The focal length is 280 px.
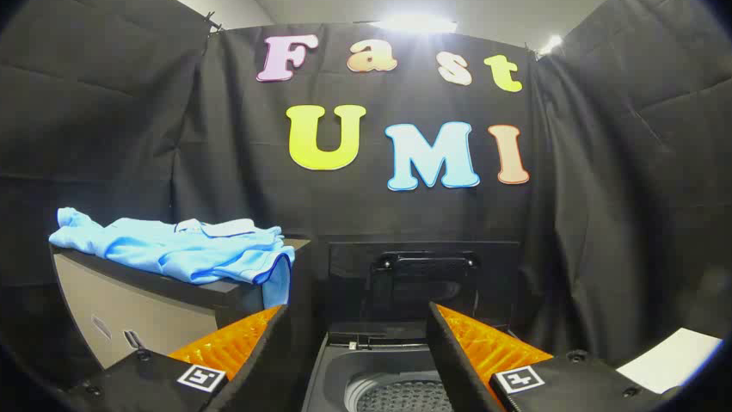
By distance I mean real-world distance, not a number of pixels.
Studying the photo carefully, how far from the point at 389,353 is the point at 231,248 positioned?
0.347 meters

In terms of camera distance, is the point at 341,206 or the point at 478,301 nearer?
the point at 478,301

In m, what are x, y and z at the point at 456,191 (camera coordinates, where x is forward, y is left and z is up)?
(1.047, -0.348, 0.063)

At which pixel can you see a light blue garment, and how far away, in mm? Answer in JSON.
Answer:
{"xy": [187, 248], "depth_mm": 252}

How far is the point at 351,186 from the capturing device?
3.496 ft

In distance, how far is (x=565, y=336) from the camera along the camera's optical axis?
2.571 feet

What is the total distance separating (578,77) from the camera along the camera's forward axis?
927mm

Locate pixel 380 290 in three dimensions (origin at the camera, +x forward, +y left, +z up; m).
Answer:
(0.479, -0.026, -0.172)

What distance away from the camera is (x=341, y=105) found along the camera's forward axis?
3.662 feet

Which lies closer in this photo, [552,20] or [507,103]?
[507,103]

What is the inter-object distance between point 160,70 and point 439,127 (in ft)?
4.006

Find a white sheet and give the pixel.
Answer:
[669,359]

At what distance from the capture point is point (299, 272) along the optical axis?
1.469 ft

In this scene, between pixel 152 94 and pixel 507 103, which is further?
pixel 507 103

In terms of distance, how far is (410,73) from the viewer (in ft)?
3.686

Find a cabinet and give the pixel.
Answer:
(139, 311)

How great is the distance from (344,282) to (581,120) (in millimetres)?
1256

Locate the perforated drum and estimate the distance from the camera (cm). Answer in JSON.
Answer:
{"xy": [403, 397], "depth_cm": 37.8}

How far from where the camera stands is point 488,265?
0.469 m

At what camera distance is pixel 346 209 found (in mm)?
1053

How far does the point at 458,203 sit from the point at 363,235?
390mm
